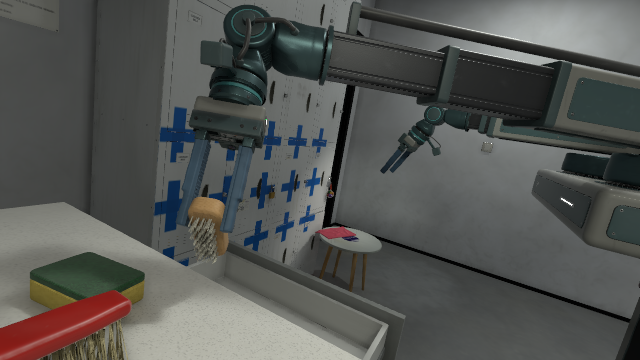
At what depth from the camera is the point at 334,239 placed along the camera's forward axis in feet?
6.822

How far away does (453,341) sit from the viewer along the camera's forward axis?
1855 mm

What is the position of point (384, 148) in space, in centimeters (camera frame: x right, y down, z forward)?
(70.0, -34.2, 332.0)

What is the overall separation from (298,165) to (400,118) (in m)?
1.787

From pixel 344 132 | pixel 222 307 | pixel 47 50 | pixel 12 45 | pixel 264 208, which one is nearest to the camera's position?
pixel 222 307

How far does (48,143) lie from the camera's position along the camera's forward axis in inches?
43.58

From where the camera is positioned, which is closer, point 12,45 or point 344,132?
point 12,45

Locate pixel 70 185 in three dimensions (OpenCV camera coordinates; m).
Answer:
(-0.976, 0.022, 1.197)

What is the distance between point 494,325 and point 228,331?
7.721 ft

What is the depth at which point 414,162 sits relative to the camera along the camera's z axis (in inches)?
125.27

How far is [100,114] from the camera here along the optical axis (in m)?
1.171

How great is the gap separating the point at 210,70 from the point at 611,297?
341.6 cm

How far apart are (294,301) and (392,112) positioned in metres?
2.750

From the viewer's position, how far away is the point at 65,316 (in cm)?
23.0

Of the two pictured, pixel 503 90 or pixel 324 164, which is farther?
pixel 324 164

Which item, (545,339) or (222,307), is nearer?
(222,307)

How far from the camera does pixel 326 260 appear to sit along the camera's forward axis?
2136 mm

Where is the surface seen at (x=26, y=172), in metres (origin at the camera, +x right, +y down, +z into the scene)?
(-1.028, -0.026, 1.072)

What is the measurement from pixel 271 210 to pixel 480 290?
2021 mm

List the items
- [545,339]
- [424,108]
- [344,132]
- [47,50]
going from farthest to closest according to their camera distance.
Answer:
[344,132], [424,108], [545,339], [47,50]

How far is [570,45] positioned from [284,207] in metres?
2.697

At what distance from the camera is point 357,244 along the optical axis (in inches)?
81.09

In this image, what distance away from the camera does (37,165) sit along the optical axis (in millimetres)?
1094
